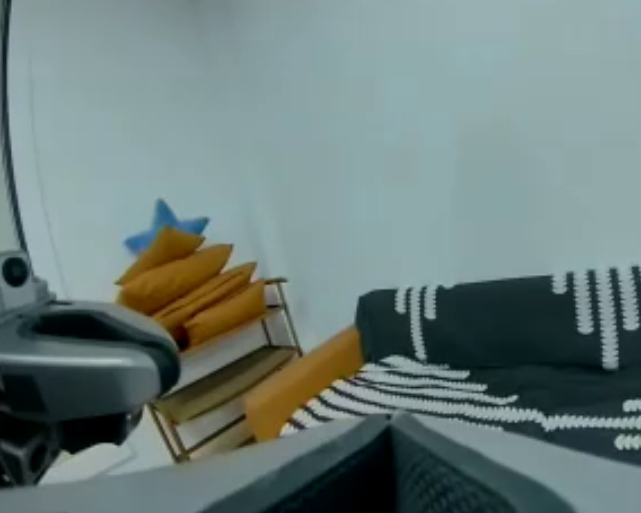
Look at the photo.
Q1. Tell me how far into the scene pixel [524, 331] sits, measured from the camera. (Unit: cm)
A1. roughly 94.2 centimetres

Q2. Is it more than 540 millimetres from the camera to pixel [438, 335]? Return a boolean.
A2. true

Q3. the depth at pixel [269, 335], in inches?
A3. roughly 71.5 inches

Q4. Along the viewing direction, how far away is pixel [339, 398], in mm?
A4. roughly 1139 millimetres

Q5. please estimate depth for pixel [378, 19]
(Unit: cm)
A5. roughly 111.6 centimetres

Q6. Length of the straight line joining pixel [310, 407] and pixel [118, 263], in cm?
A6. roughly 105.6 centimetres

